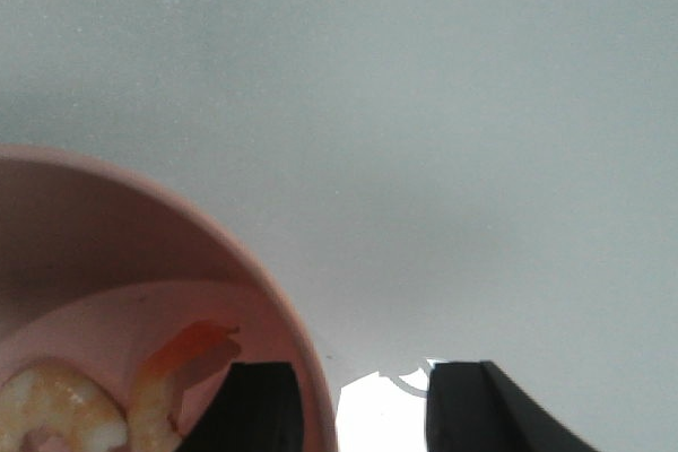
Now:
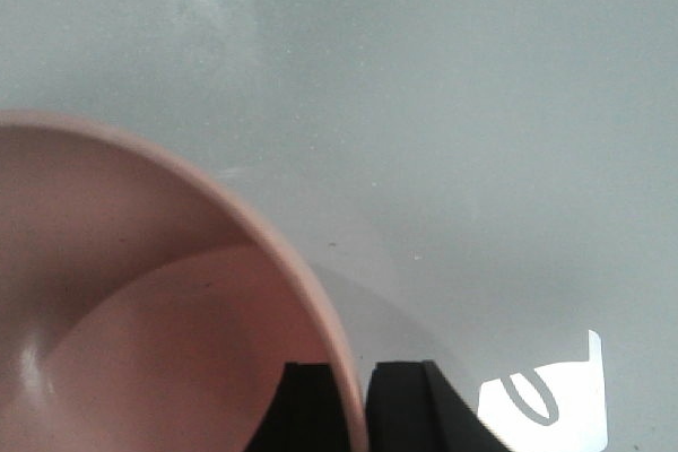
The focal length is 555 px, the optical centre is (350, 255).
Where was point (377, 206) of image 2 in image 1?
[374, 316]
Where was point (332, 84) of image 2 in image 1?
[358, 196]
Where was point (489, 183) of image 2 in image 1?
[475, 316]
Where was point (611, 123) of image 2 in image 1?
[583, 289]
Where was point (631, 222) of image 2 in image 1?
[580, 374]
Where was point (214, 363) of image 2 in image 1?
hidden
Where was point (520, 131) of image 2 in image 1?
[509, 277]
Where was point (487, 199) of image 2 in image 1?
[470, 330]
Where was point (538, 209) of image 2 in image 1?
[510, 347]
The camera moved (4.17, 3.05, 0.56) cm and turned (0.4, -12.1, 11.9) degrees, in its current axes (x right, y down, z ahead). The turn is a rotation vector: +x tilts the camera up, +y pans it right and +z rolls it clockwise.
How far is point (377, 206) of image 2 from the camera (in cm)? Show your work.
Same point in image 1: (374, 316)
Lens distortion: small
Without the rotation = (374, 316) rotated by (-0.4, 12.1, -11.9) degrees = (507, 303)
Parallax in x = 507 - 377 = 130 px
Pixels from centre = 507 - 350 = 157 px
Depth = (focal length * move right - pixels from centre * move ahead) / parallax = (555 * 4.17 - 157 * 0.56) / 130 = (2314.35 - 87.92) / 130 = 2226.43 / 130 = 17.1 cm
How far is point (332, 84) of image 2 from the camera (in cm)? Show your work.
Same point in image 1: (358, 196)
Lens distortion: small
Without the rotation = (358, 196) rotated by (-0.4, 12.1, -11.9) degrees = (464, 186)
Parallax in x = 464 - 332 = 132 px
Pixels from centre = 464 - 350 = 114 px
Depth = (focal length * move right - pixels from centre * move ahead) / parallax = (555 * 4.17 - 114 * 0.56) / 132 = (2314.35 - 63.84) / 132 = 2250.51 / 132 = 17.0 cm
